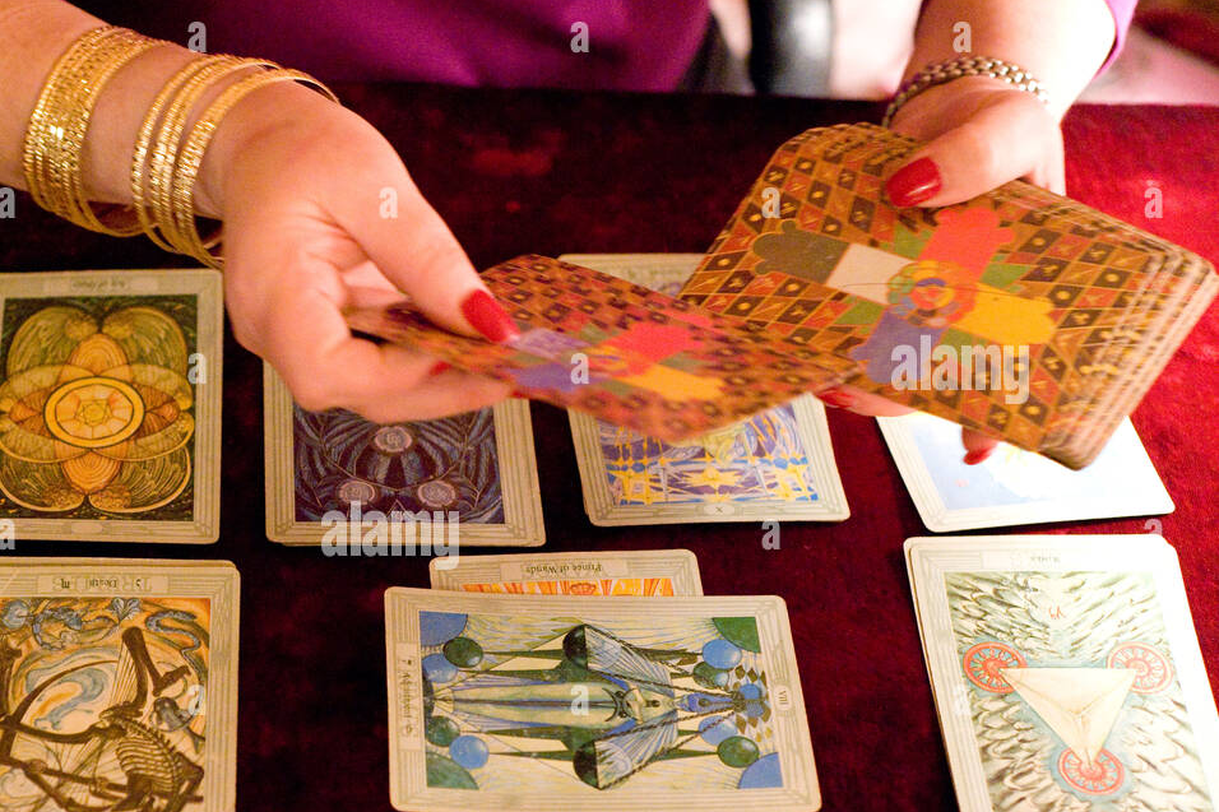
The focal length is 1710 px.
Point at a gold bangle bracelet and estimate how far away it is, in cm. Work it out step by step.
Pixel: (73, 119)
Edge pixels: (43, 207), (106, 26)
Size in the image = √((106 - 43)² + (207 - 26)²) = 192 px
True size ≈ 5.7 cm
Depth = focal length · true size / size in the image = 1710 · 5.7 / 192 = 50.8 cm
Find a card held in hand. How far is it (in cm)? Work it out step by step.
Pixel: (616, 348)
Edge pixels: (347, 314), (849, 374)
Size in the image = √((849 - 347)² + (374 - 314)²) = 506 px
True size ≈ 13.6 cm
Depth = focal length · true size / size in the image = 1710 · 13.6 / 506 = 46.0 cm
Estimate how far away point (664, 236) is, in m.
0.615
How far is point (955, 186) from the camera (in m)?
0.509
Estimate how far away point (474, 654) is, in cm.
52.4
